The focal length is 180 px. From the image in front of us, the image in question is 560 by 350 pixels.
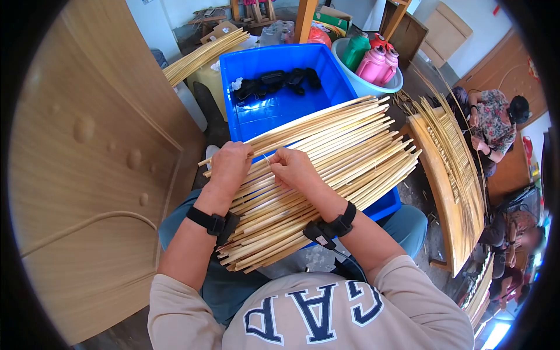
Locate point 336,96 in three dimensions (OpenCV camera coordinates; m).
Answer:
(0.201, -0.278, 0.587)

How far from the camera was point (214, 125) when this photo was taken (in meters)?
0.84

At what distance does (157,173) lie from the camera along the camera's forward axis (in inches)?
18.34

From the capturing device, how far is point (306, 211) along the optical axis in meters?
0.37

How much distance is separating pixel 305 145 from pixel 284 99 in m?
0.31

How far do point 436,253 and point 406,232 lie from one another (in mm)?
900

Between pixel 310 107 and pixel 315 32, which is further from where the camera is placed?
pixel 315 32

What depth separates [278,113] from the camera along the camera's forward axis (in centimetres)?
62.1

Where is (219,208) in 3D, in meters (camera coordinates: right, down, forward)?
(-0.102, 0.060, 0.282)

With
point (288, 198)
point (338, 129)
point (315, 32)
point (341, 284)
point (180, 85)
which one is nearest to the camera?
point (341, 284)

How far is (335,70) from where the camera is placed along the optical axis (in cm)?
53.3

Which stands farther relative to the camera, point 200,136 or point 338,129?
point 200,136

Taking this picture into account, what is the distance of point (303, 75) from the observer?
2.124ft

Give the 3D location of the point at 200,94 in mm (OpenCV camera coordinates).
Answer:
(-453, -440, 862)

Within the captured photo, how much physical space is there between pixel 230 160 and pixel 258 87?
1.454ft

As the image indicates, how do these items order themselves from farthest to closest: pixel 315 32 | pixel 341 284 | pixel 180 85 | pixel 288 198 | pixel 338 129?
pixel 315 32, pixel 180 85, pixel 338 129, pixel 288 198, pixel 341 284

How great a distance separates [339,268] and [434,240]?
3.051 feet

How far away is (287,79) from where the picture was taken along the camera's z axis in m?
0.65

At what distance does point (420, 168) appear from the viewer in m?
0.85

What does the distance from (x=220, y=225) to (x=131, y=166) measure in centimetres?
31.0

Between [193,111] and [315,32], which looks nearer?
[193,111]

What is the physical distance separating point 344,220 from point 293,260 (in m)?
0.54

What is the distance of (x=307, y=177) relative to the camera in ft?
1.00
